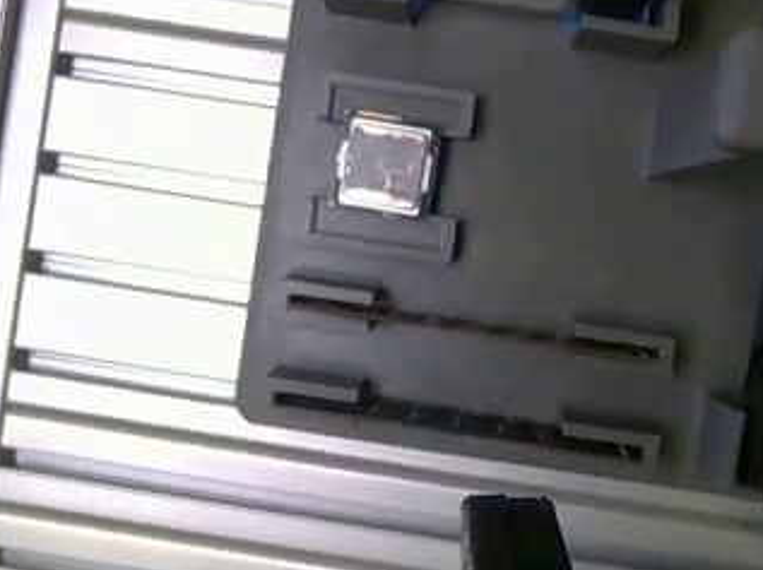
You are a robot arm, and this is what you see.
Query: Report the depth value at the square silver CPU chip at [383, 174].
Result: 13.8in from the camera.
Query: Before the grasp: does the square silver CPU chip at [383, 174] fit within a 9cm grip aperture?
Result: yes
